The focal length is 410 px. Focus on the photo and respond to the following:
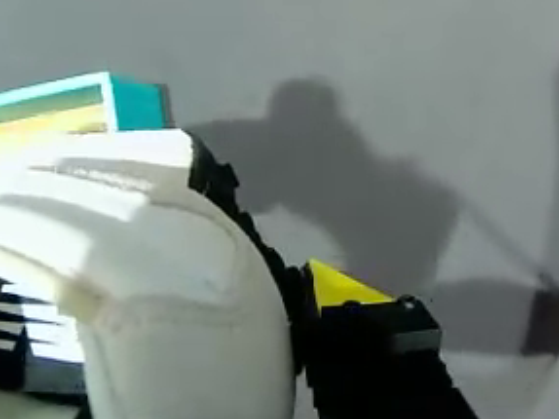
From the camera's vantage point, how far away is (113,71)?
1.292ft

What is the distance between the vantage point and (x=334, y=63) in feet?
1.316

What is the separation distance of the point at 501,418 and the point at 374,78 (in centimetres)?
54.6

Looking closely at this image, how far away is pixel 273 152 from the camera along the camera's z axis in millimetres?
419

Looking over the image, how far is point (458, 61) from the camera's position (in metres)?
0.404

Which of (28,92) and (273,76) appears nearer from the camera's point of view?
(28,92)

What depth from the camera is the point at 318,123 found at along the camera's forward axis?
1.358 feet

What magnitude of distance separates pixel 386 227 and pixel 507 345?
0.875ft

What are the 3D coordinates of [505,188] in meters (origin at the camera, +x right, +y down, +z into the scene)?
(0.265, -0.014, 0.437)

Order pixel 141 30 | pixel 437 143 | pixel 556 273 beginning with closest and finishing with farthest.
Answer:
pixel 141 30 → pixel 437 143 → pixel 556 273

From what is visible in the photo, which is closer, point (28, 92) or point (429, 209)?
point (28, 92)

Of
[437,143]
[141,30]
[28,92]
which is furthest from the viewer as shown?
[437,143]

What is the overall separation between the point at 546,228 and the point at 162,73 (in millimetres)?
496

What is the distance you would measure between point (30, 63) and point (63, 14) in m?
0.068

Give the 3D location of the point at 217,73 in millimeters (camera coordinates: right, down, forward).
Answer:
(-64, -137, 399)

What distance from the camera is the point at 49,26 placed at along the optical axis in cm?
37.9

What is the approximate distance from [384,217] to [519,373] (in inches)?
13.50

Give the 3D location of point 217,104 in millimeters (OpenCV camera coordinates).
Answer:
(-64, -105, 406)

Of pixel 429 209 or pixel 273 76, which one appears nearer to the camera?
pixel 273 76

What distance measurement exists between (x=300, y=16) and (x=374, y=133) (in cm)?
14.5

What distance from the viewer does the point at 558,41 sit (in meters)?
0.401

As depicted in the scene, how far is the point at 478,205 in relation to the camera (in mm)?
440

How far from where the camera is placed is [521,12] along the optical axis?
1.287 ft
